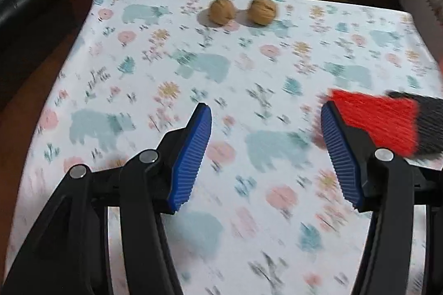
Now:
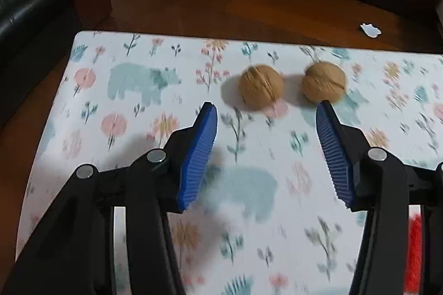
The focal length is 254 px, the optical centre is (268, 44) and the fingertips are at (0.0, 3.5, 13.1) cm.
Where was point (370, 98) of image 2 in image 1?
[298, 25]
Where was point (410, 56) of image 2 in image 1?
[334, 4]
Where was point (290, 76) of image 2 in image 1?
[241, 10]
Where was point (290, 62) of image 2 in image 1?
[242, 2]
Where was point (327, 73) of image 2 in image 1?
[262, 1]
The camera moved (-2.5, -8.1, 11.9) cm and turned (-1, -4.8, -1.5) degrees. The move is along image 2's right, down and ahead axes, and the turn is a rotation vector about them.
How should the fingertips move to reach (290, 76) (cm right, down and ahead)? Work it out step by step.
Match in image 1: (241, 10)
Lens distortion: small
Without the rotation = (241, 10) rotated by (1, 4.8, 1.5) degrees = (263, 5)
Shift in y = 5 - 76 = -71 px
Pixels from centre = 5 - 44 = -39 px
Depth = (focal length × move down - pixels from centre × move ahead) / shift = (254 × (-8.1) - (-39) × 11.9) / (-71) = (-2057.4 - (-464.1)) / (-71) = -1593.3 / (-71) = 22.4 cm
Right of the camera = (x - centre x) × depth / focal length = (290 - 268) × 22.4 / 254 = 1.9 cm
Down from the camera = (y - centre y) × depth / focal length = (76 - 44) × 22.4 / 254 = 2.8 cm
Offset = (right, down, depth) - fingertips = (1.9, 2.8, 22.4) - (0.0, 3.5, 13.1) = (1.9, -0.7, 9.3) cm
Would closing now pinch that exact spot? no
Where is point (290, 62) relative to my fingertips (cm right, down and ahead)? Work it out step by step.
Match in image 1: (242, 2)
Lens distortion: small
Without the rotation = (242, 2) rotated by (1, 4.8, 1.5) degrees = (264, -3)
Shift in y = -3 - 62 = -65 px
Pixels from centre = -3 - 44 = -47 px
Depth = (focal length × move down - pixels from centre × move ahead) / shift = (254 × (-8.1) - (-47) × 11.9) / (-65) = (-2057.4 - (-559.3)) / (-65) = -1498.1 / (-65) = 23.0 cm
Right of the camera = (x - centre x) × depth / focal length = (290 - 268) × 23.0 / 254 = 2.0 cm
Down from the camera = (y - centre y) × depth / focal length = (62 - 44) × 23.0 / 254 = 1.6 cm
Offset = (right, down, depth) - fingertips = (2.0, 1.6, 23.0) - (0.0, 3.5, 13.1) = (2.0, -1.9, 9.9) cm
Would closing now pinch that exact spot? no
